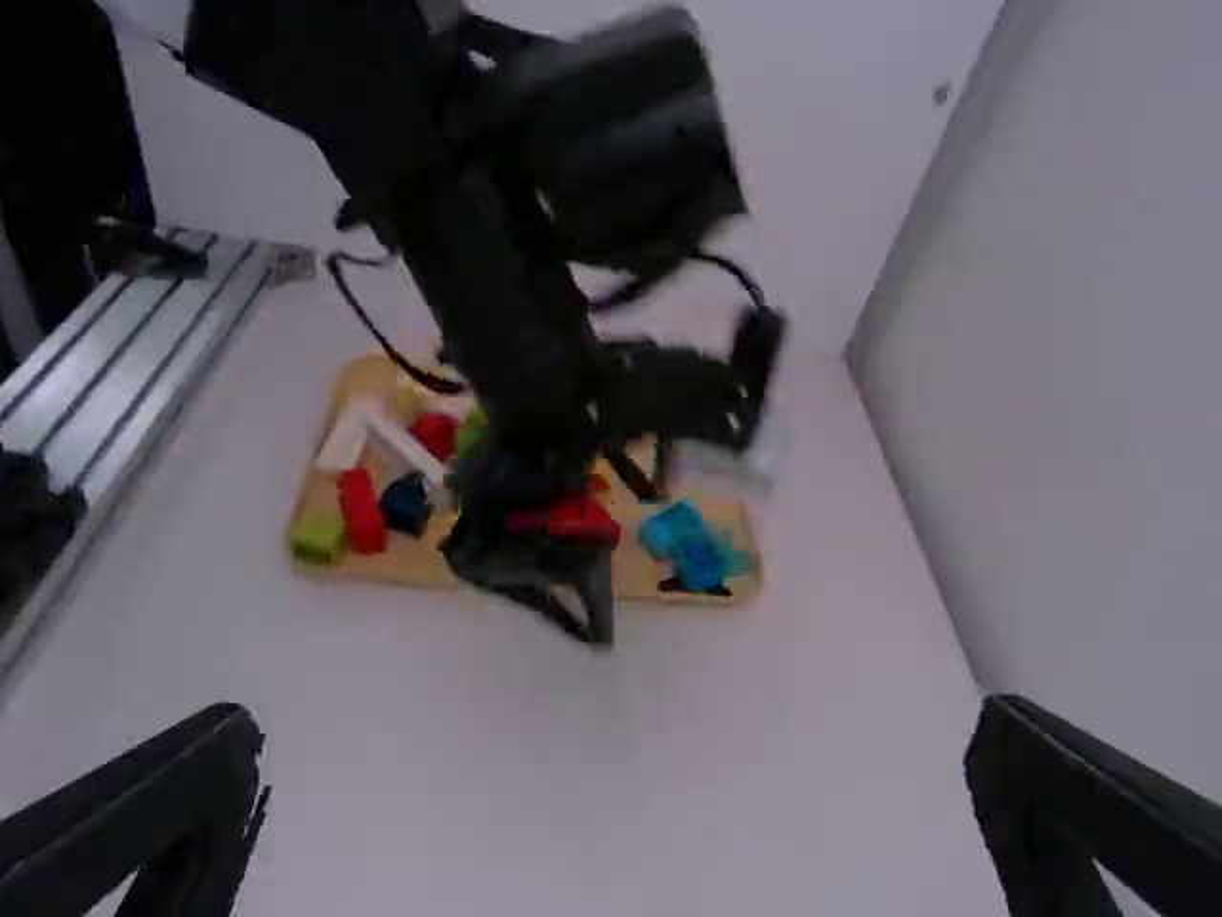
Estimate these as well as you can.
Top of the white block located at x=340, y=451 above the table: 2.1 cm
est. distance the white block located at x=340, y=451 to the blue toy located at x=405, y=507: 9.8 cm
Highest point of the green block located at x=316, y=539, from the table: 3.3 cm
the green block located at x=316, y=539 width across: 3.6 cm
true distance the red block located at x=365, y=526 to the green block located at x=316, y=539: 3.6 cm
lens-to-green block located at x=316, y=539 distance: 53.7 cm
